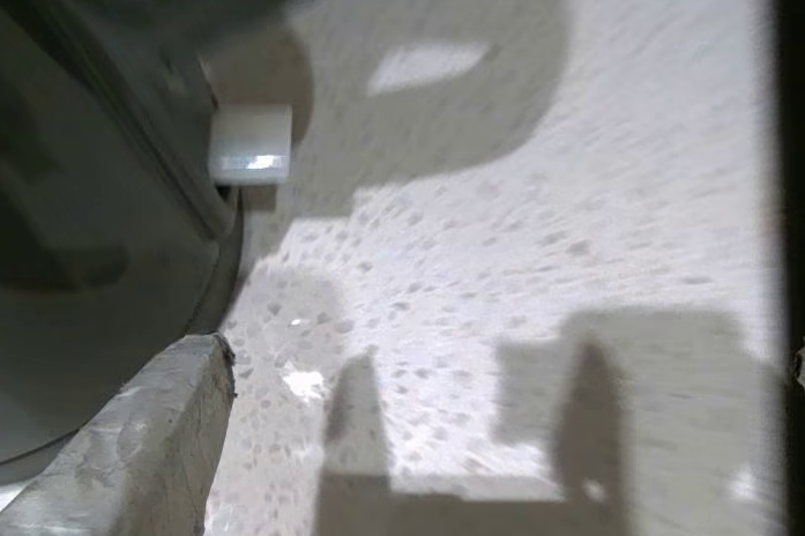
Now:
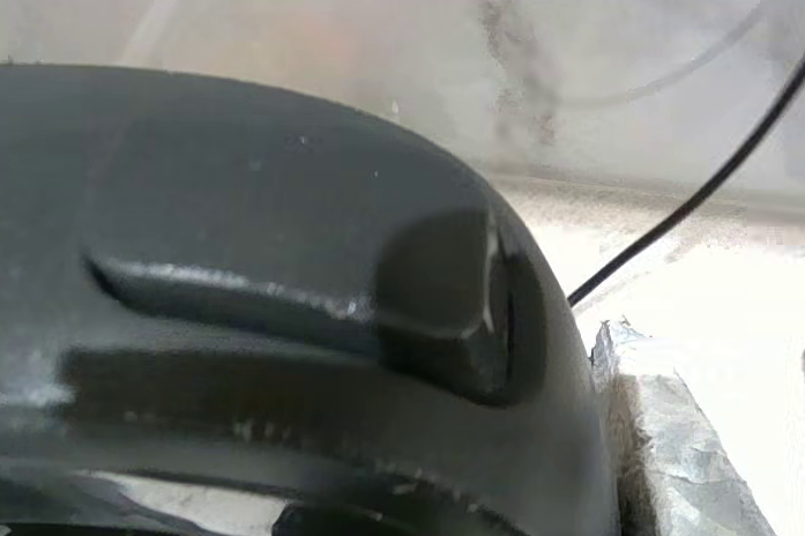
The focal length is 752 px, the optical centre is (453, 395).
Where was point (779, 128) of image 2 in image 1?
out of view
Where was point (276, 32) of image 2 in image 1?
out of view
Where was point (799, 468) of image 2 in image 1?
[710, 64]
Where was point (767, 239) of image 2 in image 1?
out of view
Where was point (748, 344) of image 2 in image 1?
out of view
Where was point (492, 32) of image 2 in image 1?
out of view
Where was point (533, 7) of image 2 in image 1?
out of view
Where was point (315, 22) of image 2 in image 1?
out of view
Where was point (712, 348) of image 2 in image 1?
out of view
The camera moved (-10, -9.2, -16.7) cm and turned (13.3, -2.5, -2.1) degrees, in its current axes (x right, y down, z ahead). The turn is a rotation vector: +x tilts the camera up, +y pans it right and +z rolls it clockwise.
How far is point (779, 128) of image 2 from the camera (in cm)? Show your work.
Match in image 1: out of view, so can't triangulate
Depth by eye ≈ 42.5 cm
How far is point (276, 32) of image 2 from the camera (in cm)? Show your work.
Match in image 1: out of view, so can't triangulate
Depth by eye ≈ 40.9 cm
